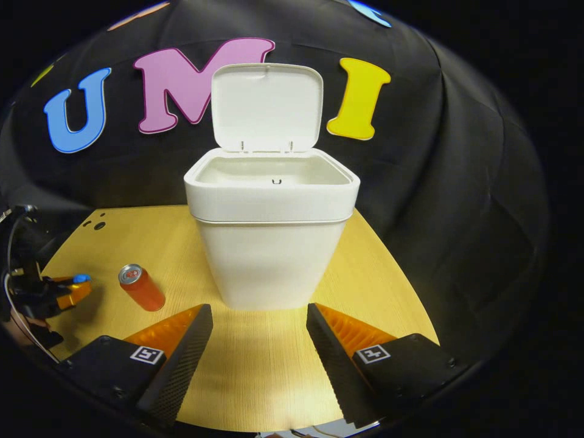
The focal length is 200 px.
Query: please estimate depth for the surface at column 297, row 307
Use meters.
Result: 0.36 m
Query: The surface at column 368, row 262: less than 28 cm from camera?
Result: no
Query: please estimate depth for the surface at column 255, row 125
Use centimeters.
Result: 31 cm
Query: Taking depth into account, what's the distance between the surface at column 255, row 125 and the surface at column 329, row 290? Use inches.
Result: 16 in
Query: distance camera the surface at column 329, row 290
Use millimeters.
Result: 406 mm
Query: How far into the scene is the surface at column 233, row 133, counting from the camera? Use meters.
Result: 0.31 m
